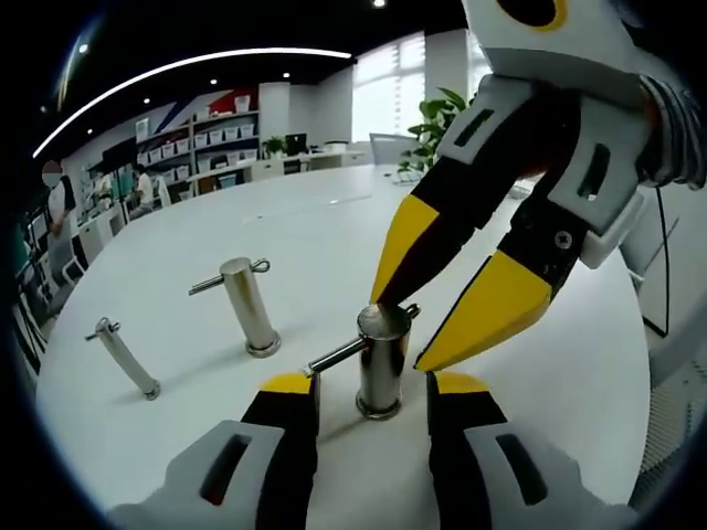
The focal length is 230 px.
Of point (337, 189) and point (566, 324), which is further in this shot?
point (337, 189)

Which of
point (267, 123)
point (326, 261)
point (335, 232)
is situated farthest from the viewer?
point (267, 123)

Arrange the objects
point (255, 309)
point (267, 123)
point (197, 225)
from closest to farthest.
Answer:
point (255, 309)
point (197, 225)
point (267, 123)

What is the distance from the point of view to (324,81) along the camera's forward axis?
4.080 metres

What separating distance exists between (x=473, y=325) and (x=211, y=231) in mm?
436

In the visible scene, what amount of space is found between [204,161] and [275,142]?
2.228 meters

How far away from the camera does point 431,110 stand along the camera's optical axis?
2.180 feet

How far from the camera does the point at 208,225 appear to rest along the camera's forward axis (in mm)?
380

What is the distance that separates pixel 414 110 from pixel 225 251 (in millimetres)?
3394

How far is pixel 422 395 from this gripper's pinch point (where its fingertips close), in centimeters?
3.1

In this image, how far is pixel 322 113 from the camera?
450.3cm

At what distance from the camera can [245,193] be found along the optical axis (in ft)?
2.085

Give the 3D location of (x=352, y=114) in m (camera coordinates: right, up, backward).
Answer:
(-0.279, 2.977, -3.739)

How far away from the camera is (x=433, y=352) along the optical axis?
0.226 feet

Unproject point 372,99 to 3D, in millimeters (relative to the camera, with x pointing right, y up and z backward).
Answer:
(89, 2918, -3230)

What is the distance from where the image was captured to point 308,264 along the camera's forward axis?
247 millimetres

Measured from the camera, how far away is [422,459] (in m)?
0.084

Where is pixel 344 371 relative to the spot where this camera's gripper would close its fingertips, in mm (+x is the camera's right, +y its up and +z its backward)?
(-18, -3, -18)

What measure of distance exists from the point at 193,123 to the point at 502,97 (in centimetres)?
541.8

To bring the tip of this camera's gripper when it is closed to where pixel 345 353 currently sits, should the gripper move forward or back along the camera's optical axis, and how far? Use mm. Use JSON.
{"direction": "back", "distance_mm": 38}

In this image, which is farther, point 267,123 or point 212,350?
point 267,123

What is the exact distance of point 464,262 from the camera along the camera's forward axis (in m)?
0.255

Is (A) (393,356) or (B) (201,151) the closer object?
(A) (393,356)

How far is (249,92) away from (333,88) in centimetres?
191.8

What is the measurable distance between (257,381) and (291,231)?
0.824ft

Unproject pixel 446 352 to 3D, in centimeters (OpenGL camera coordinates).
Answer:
(2.4, -2.5, -6.6)

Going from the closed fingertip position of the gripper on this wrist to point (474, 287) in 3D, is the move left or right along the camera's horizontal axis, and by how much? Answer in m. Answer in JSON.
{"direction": "right", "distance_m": 0.028}
